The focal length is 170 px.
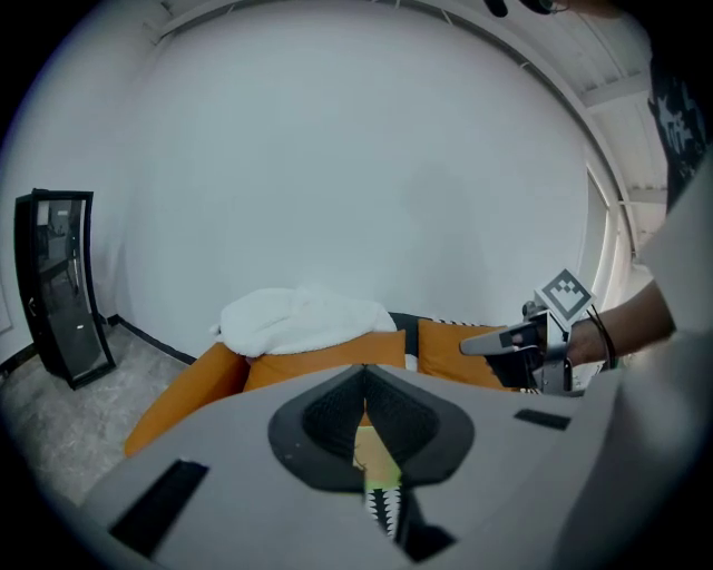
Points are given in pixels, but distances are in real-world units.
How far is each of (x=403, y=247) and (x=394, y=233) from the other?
0.225ft

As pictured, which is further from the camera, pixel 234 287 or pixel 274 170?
pixel 234 287

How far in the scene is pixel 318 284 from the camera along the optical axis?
668 millimetres

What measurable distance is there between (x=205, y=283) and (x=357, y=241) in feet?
2.405

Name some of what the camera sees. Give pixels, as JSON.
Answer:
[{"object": "book", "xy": [373, 450]}]

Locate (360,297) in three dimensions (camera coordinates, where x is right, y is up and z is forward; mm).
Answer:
(13, -59, 693)

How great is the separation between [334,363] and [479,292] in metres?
0.750

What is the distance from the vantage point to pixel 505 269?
2.328 ft

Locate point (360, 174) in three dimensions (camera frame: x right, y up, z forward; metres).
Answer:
(0.012, 0.418, 0.575)

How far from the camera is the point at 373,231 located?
63.0 centimetres

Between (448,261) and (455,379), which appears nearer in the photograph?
(455,379)

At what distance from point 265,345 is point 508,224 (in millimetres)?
1144

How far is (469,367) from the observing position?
54.4cm

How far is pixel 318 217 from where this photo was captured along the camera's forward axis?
60.7 centimetres

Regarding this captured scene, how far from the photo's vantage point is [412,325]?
682mm

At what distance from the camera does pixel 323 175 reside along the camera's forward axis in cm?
56.9

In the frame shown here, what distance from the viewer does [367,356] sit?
1.593ft

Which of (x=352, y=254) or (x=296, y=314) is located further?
(x=352, y=254)
